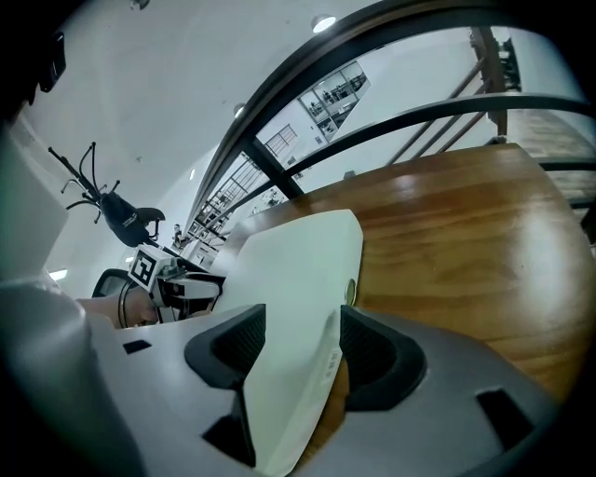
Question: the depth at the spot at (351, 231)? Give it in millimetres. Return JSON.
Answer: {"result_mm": 158}

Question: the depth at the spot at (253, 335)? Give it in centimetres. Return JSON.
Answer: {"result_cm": 7.6}

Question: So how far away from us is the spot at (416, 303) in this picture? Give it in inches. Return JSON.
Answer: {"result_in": 4.2}

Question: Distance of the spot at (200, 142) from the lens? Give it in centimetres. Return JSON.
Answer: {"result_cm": 319.7}

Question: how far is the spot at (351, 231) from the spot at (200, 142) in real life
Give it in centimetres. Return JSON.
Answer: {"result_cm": 513.7}

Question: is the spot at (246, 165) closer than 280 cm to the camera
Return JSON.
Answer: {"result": false}

